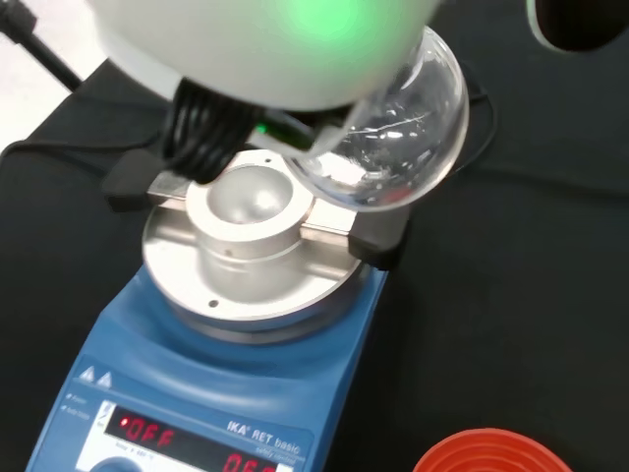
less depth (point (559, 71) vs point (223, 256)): point (223, 256)
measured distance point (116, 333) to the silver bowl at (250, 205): 0.113 m
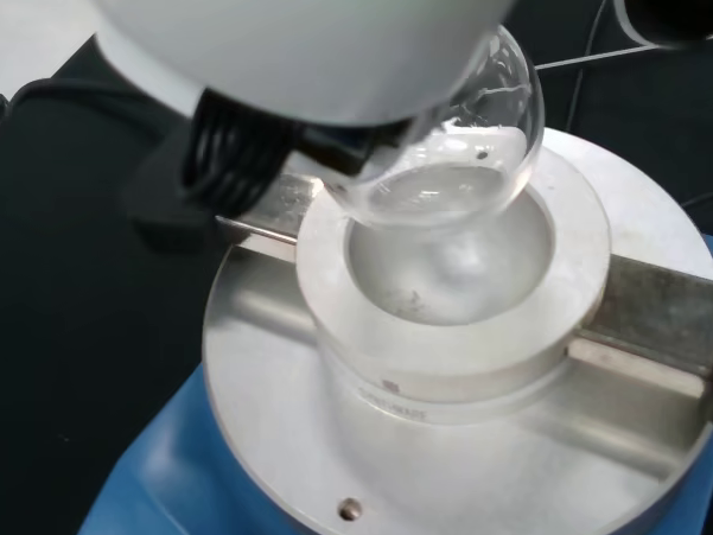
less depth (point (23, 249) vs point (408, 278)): point (408, 278)
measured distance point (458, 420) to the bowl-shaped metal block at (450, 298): 0.031 m
